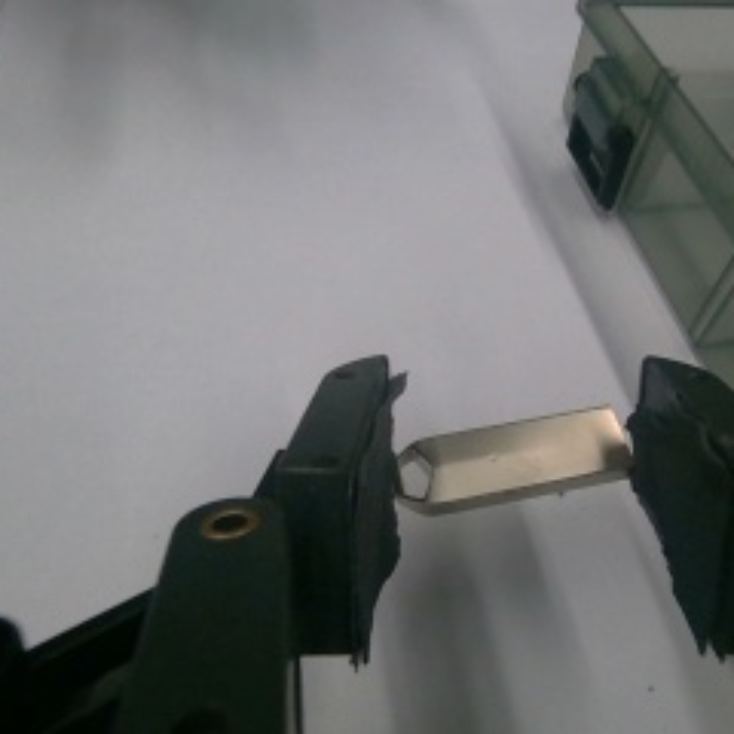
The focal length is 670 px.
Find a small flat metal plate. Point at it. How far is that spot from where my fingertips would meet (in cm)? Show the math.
Where the fingertips would meet: at (509, 405), depth ≈ 11.2 cm
Small flat metal plate: at (506, 454), depth ≈ 9.5 cm
Ahead = object depth − fingertip depth = 9.5 − 11.2 = -1.7 cm
Right of the fingertips ≈ -0.2 cm
Down from the fingertips ≈ 0.6 cm
Distance = √(ahead² + right² + down²) = √((-1.7)² + (-0.2)² + 0.6²) = 1.8 cm
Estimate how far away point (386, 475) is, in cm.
8.5
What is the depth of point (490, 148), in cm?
19.9
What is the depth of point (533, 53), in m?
0.235
